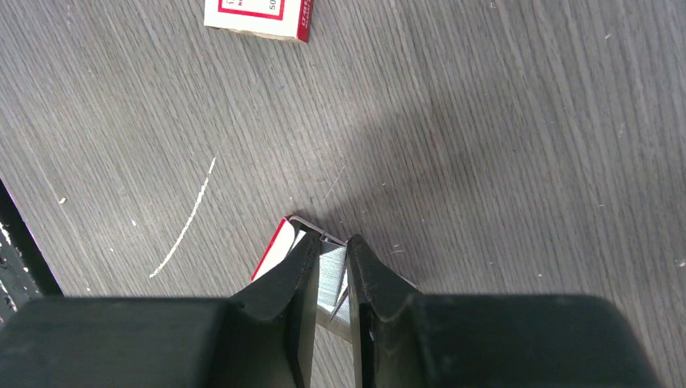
What's the range from the camera to the white-and-red box at [275, 19]? Report lengths in centimetres.
13.3 centimetres
right shift needed to reach the white-and-red box at [275, 19]?
nope
